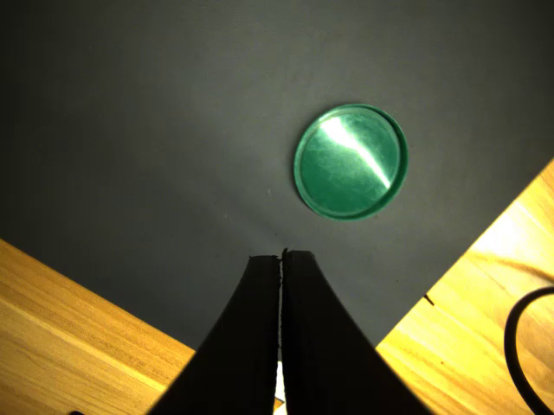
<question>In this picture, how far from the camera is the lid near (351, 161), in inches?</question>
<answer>13.0 inches</answer>
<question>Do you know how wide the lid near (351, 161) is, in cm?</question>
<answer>7.6 centimetres</answer>
